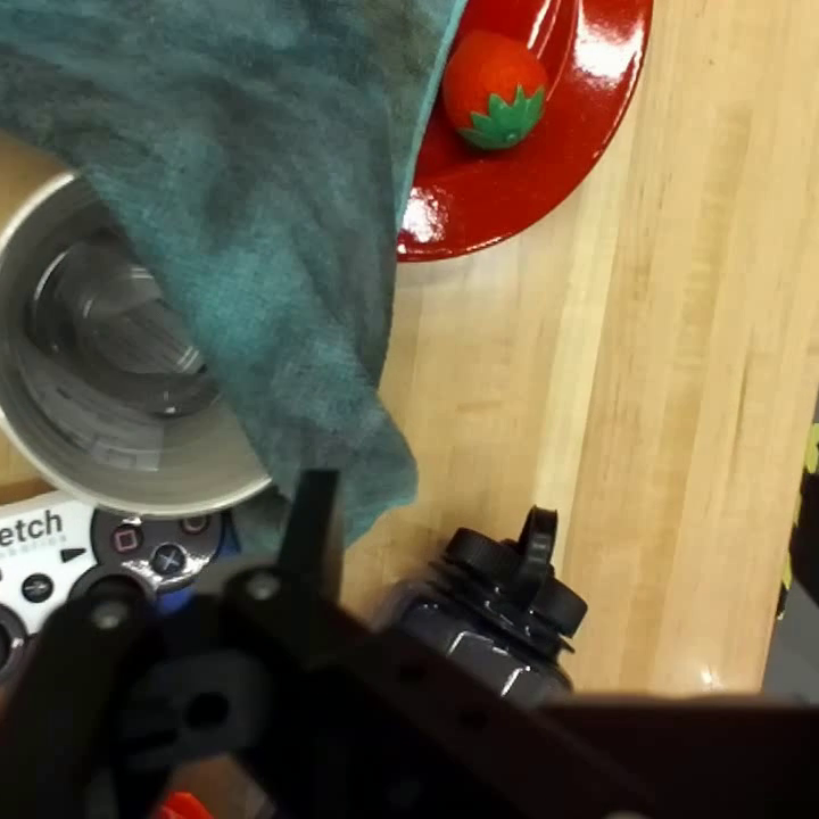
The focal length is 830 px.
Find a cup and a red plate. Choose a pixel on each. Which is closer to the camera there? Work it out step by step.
Cup: at (102, 396), depth ≈ 30.0 cm
Red plate: at (481, 195), depth ≈ 36.9 cm
Comparison: 30.0 < 36.9
Closer to the camera: cup
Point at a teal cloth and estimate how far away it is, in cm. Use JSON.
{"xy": [233, 109], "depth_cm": 23.7}
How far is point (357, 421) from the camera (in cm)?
22.5
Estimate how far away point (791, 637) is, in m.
1.896
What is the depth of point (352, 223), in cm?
25.0
